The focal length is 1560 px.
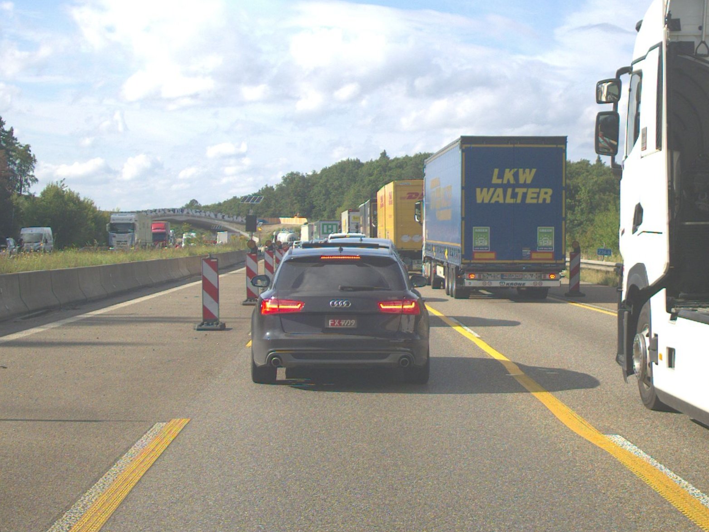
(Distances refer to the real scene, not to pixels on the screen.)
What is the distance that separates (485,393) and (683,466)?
197 inches

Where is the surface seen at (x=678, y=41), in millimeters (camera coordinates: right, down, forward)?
(2747, -1890, 13228)

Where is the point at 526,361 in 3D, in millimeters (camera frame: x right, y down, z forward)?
(2150, 1184, 19475)

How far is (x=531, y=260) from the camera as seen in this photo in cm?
3759

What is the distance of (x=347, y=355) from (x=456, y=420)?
2.14 m

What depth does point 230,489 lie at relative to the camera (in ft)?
31.1

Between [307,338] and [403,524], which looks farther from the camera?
[307,338]

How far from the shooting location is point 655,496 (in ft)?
30.7

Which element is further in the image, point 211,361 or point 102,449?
point 211,361

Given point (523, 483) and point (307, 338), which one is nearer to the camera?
point (523, 483)

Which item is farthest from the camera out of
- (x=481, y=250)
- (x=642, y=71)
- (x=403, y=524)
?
(x=481, y=250)

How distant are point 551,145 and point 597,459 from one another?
27062mm

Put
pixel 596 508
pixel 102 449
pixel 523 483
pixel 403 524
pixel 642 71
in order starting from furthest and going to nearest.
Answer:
pixel 642 71
pixel 102 449
pixel 523 483
pixel 596 508
pixel 403 524

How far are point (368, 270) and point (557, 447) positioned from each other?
411cm

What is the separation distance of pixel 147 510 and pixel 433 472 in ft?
7.57

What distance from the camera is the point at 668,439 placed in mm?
12066

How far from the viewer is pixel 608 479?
32.7 feet

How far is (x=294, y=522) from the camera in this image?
8.39 m

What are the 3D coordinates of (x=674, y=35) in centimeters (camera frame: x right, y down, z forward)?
(277, -198, 1350)

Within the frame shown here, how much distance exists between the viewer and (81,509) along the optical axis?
28.7 ft

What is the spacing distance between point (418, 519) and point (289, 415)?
5136 millimetres

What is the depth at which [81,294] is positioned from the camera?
35360mm

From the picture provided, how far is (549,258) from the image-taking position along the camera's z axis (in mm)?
37645
